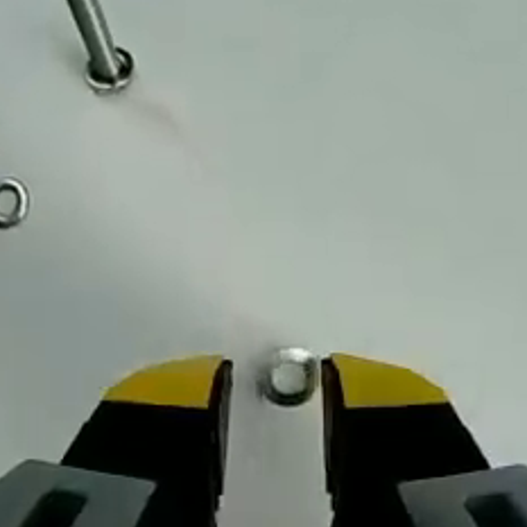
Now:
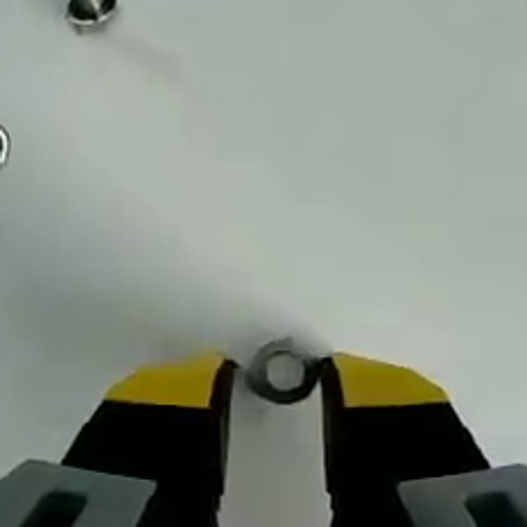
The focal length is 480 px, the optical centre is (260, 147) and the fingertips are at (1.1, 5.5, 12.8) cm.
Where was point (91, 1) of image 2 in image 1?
[109, 66]
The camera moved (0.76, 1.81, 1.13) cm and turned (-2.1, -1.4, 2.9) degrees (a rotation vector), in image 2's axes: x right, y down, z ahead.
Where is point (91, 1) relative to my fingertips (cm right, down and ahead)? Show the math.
Match in image 1: (109, 66)
Lens distortion: too large to triangulate
Depth ≈ 15.8 cm
Right of the camera ≈ -6.0 cm
Down from the camera ≈ -5.2 cm
From the fingertips = (right, down, depth) − fingertips = (-6.0, -5.2, 15.8) − (1.1, 5.5, 12.8) = (-7.1, -10.7, 3.0) cm
Between the fingers? no
